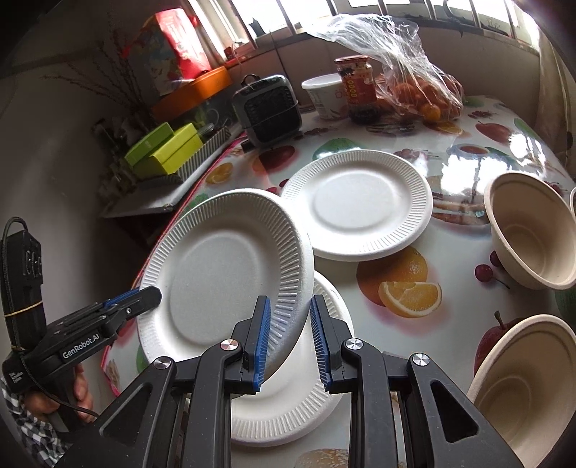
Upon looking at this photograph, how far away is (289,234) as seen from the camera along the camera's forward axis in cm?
14.6

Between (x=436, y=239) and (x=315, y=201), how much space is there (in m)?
0.141

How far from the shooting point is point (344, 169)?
0.273 meters

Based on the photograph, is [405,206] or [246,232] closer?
[246,232]

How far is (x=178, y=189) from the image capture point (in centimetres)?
48.4

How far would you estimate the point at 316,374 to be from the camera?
0.482 feet

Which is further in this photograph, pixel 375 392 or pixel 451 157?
pixel 451 157

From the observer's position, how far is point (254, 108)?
34.4 cm

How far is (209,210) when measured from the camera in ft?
0.644

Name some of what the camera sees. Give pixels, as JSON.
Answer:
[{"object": "clear bag", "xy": [392, 47]}, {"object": "bowls", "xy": [529, 230]}]

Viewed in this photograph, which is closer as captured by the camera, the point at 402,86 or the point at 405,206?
the point at 405,206

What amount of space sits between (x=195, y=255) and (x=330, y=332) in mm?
149

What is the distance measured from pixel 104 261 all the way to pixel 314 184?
1107 mm

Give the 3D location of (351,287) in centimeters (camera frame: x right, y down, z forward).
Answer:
(5.6, 3.6, 18.4)

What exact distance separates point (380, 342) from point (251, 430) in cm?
12.2

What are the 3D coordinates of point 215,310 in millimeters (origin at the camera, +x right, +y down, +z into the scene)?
(-54, 49, 155)

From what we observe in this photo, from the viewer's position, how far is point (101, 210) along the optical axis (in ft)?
2.544

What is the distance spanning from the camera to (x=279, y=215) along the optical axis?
158mm
